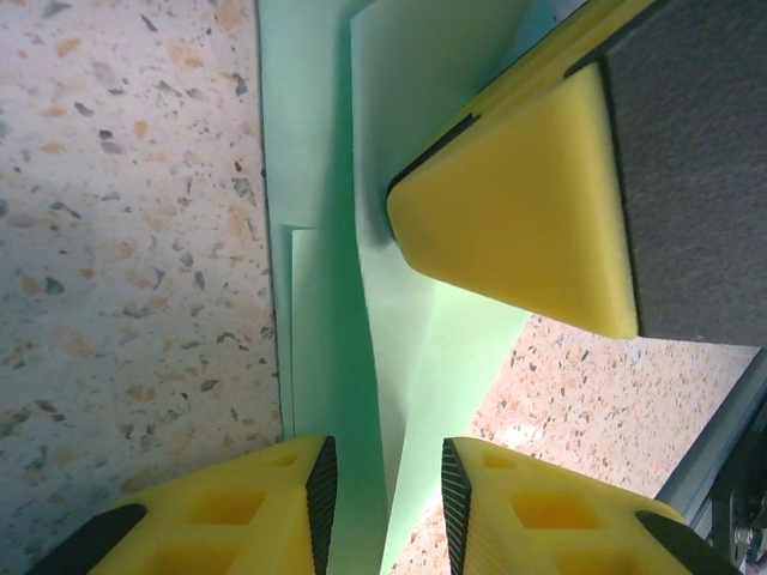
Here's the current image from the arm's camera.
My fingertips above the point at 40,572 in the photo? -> Yes.
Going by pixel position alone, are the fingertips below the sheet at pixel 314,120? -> Yes.
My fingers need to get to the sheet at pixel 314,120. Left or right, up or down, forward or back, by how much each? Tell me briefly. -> The fingertips need to go 1.5 cm to the left, 6.0 cm up and 2.9 cm forward.
